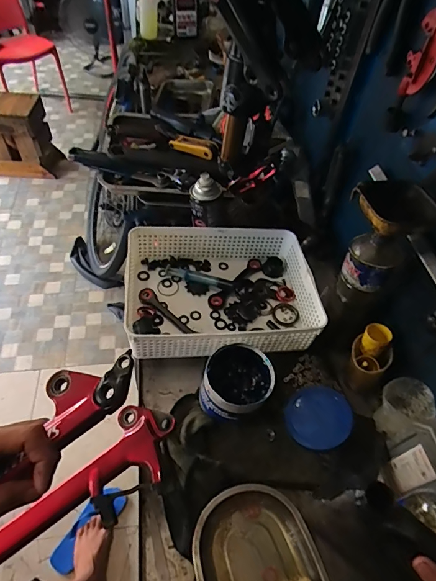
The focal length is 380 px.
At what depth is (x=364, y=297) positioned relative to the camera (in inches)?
23.78

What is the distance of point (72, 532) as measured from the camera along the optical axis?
1.179 metres

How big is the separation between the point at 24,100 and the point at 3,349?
4.539ft

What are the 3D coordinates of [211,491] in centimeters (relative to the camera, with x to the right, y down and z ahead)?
(-0.9, 27.6, 52.0)

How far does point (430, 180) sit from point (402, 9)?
256 mm

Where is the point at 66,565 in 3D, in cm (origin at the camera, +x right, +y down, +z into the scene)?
(-45.6, 82.7, 113.7)

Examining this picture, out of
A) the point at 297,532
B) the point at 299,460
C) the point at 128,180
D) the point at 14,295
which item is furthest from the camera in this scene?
the point at 14,295

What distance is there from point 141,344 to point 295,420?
0.271 metres

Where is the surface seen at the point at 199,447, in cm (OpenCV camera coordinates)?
(-2.8, 23.7, 57.1)

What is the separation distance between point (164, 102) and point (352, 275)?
110.5 centimetres

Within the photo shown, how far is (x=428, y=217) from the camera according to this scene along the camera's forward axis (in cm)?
48.6

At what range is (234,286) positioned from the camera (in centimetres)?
73.6

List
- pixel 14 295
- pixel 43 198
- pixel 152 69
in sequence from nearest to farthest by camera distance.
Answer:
pixel 152 69, pixel 14 295, pixel 43 198

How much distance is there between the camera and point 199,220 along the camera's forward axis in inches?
29.35

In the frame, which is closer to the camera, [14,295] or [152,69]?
[152,69]

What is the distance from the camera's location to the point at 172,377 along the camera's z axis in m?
0.636

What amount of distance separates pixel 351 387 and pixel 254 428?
0.615 feet

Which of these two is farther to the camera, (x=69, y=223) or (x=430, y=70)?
(x=69, y=223)

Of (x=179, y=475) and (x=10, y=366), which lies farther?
(x=10, y=366)

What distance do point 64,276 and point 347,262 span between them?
5.269 feet

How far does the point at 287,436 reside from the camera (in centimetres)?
59.6

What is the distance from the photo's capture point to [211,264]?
2.564 feet

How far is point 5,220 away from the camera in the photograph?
2.057 meters
